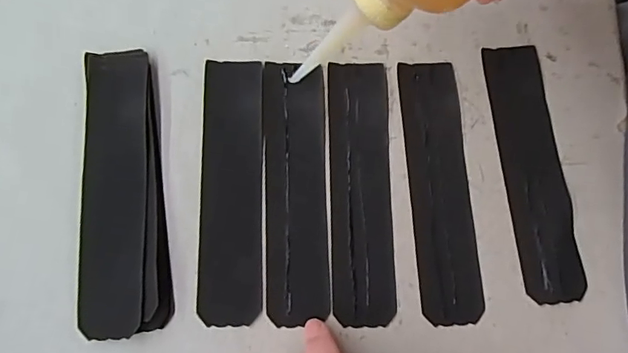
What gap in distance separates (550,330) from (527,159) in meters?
0.089

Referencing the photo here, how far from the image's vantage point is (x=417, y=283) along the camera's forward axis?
245mm

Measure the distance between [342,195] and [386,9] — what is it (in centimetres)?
9.4

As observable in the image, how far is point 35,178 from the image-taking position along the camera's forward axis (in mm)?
251

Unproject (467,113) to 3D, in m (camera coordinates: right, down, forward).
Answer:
(0.085, -0.035, 0.266)

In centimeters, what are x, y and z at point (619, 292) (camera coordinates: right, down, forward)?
(15.4, 5.9, 24.4)

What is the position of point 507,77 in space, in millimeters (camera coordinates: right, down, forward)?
(109, -55, 270)

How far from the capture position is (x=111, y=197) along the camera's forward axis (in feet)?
0.816

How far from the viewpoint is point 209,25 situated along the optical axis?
273 millimetres

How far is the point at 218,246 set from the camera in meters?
0.246

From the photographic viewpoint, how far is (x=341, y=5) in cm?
27.8

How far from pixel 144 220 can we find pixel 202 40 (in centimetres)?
10.5

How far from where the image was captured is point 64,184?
9.88 inches

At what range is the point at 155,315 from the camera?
0.761ft

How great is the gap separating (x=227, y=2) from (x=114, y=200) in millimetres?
128

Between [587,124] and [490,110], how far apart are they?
0.054m

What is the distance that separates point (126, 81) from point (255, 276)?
0.414 ft

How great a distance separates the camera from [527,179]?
0.847 feet
